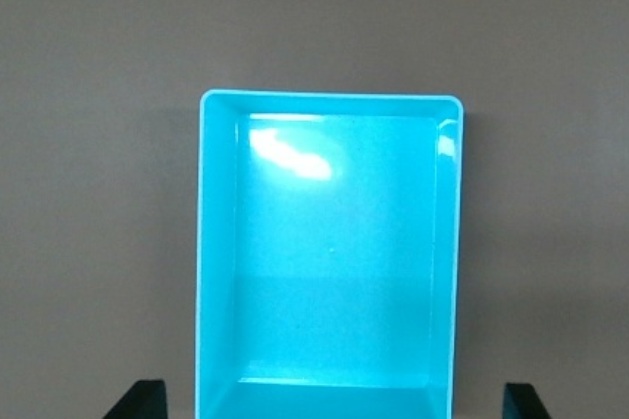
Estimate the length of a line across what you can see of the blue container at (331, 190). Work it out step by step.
Real size ≈ 24.7 cm
Edge pixels: (198, 259), (456, 267)
Size in the image = √((456 - 198)² + (267 - 259)²) = 258 px
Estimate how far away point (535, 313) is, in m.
0.632
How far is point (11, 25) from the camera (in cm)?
61.8
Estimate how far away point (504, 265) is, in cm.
63.0
